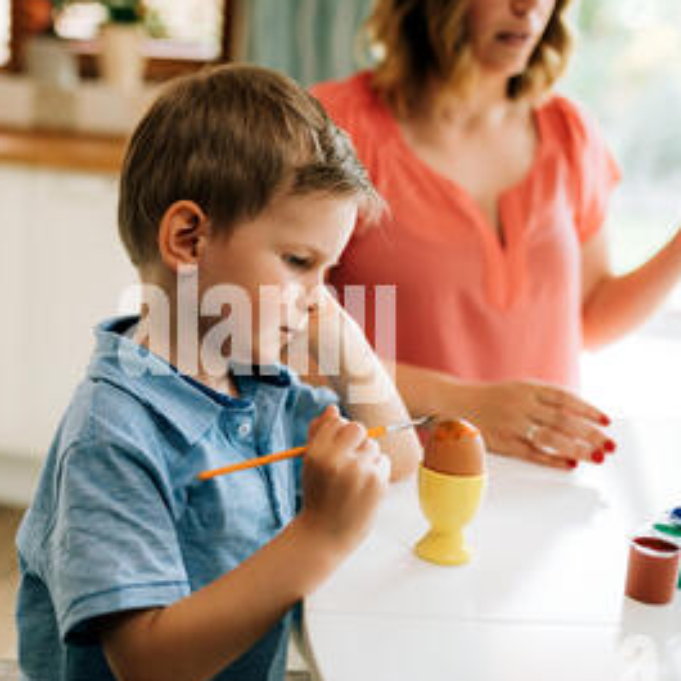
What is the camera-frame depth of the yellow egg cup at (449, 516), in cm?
81.7
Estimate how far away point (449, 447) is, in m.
0.81
